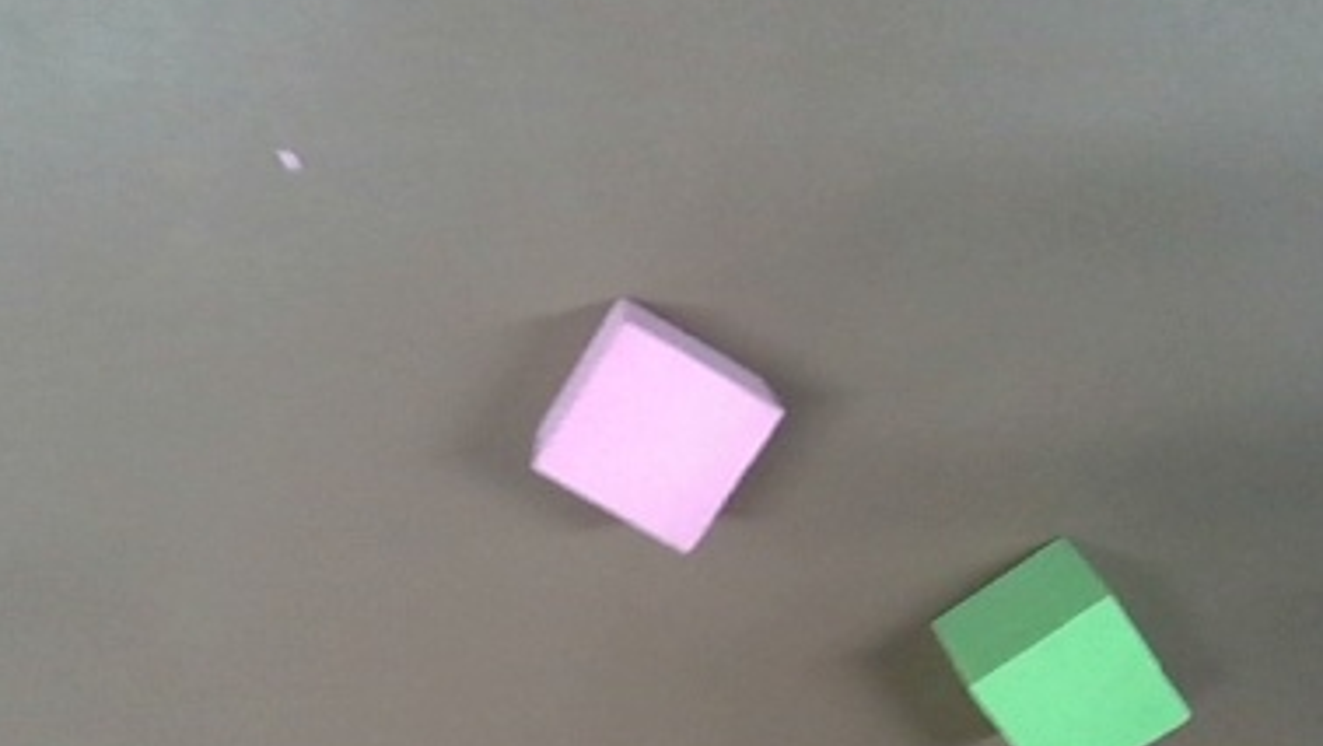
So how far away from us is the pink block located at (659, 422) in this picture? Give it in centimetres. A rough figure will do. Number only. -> 46
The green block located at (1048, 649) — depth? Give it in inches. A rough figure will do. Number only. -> 19
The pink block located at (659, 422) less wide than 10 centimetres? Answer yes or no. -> Yes.
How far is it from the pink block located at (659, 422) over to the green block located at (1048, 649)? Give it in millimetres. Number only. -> 165
